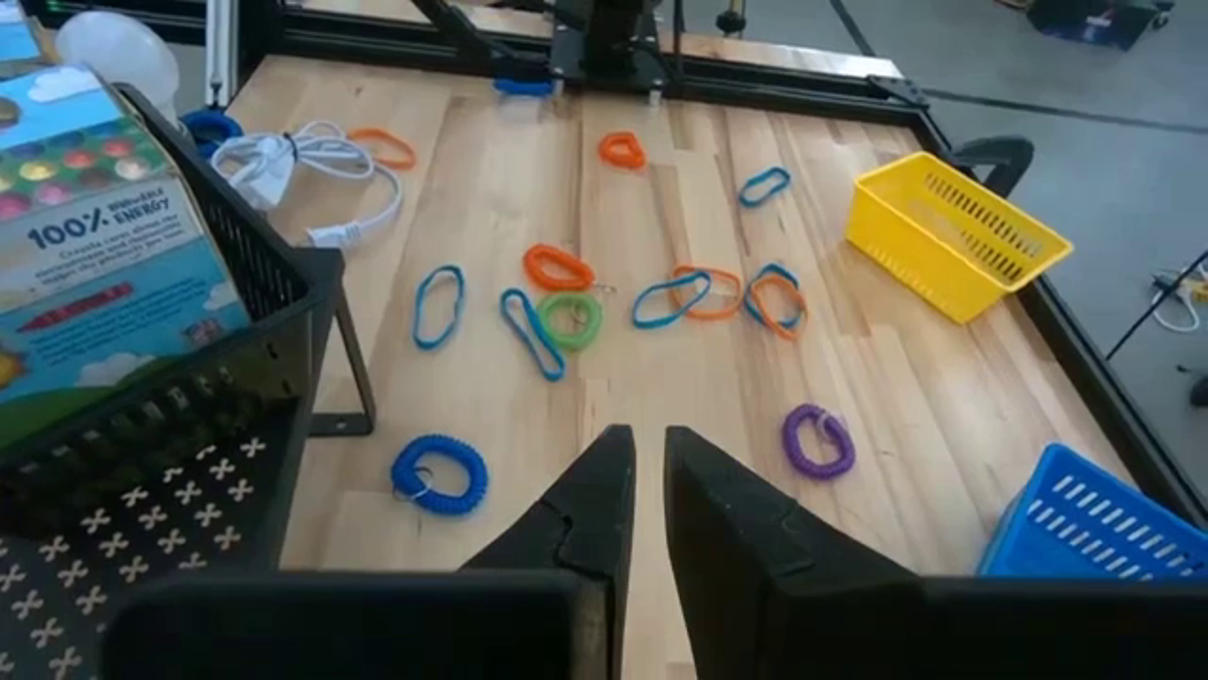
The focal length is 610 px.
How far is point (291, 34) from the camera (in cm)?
63.9
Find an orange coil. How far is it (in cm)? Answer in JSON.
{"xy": [542, 254], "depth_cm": 48.3}
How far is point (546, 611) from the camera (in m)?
0.034
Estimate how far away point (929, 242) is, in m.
0.486
